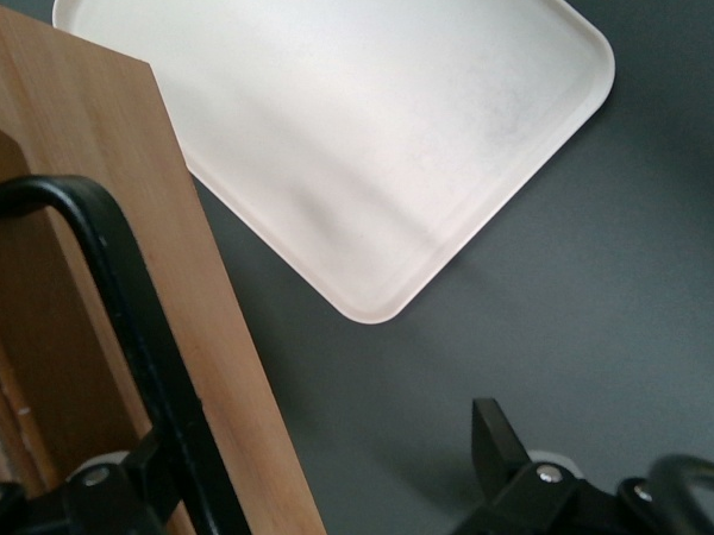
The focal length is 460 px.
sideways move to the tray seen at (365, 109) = Right 1.1 centimetres.
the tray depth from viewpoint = 34.4 centimetres.
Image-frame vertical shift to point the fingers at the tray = Up.
